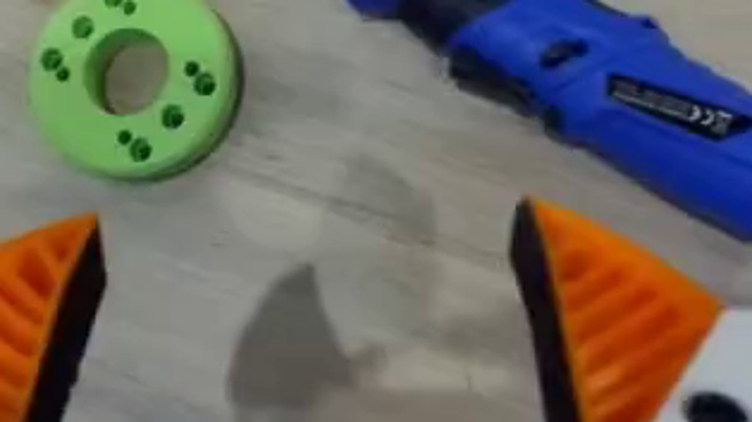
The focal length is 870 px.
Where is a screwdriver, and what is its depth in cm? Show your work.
Pixel: (571, 58)
Opposite edges: (606, 158), (670, 43)
Apparent span = sqrt((670 - 606)^2 + (158 - 43)^2) = 132 px
Physical span: about 4.7 cm
Distance = focal length * physical span / apparent span = 870 * 4.7 / 132 = 31.0 cm
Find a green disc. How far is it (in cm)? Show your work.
Pixel: (142, 144)
Opposite edges: (32, 78), (239, 78)
Apparent span = 239 - 32 = 207 px
Physical span: about 9.1 cm
Distance = focal length * physical span / apparent span = 870 * 9.1 / 207 = 38.2 cm
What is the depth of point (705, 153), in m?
0.309
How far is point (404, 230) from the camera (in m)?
0.362
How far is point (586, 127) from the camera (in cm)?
32.4
